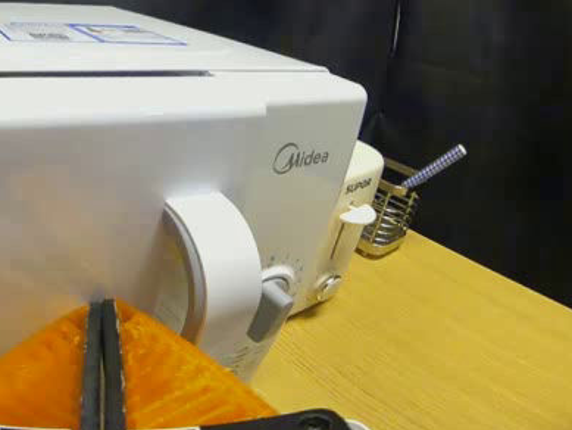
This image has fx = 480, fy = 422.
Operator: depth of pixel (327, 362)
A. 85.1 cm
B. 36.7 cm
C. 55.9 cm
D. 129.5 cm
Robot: B
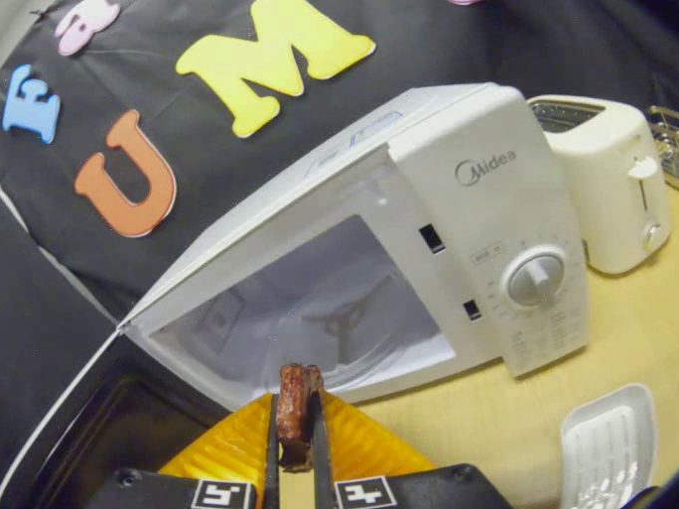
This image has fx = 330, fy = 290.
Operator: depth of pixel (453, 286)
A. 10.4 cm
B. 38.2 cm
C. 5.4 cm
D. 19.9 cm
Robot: D
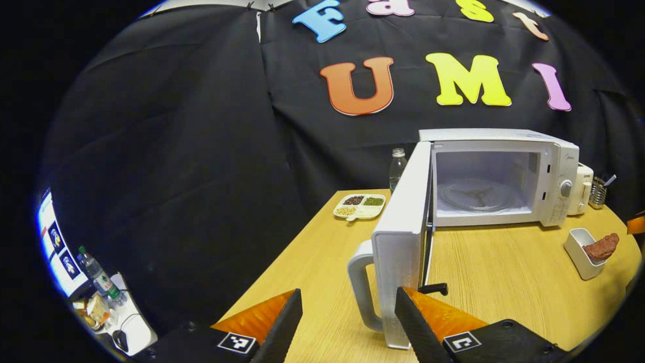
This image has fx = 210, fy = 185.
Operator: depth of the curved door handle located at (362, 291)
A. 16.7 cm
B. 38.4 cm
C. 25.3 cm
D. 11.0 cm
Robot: A
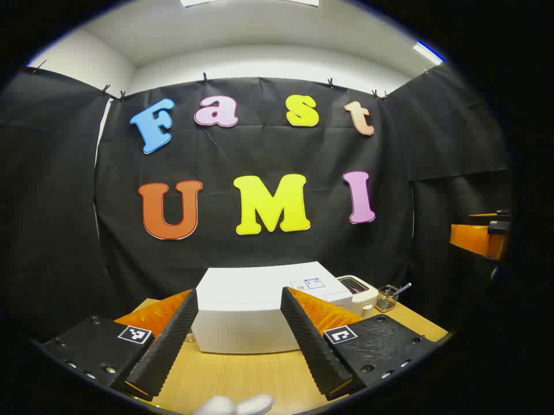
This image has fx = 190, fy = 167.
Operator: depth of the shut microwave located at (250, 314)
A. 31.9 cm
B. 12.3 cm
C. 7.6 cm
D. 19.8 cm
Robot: A
